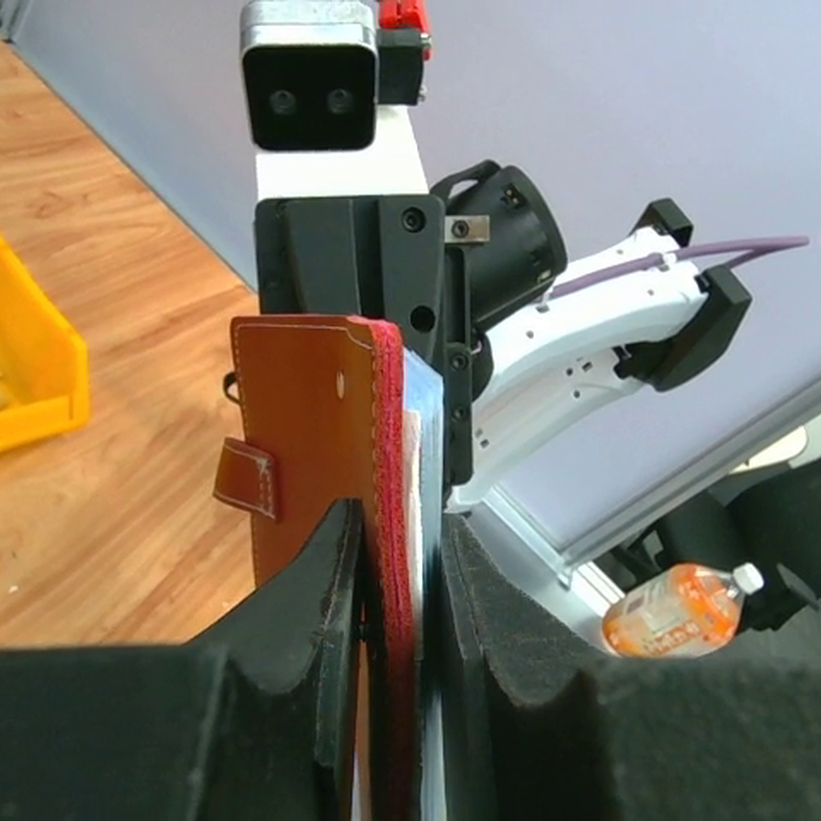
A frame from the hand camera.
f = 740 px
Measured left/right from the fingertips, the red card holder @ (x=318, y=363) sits 1.7 cm left.
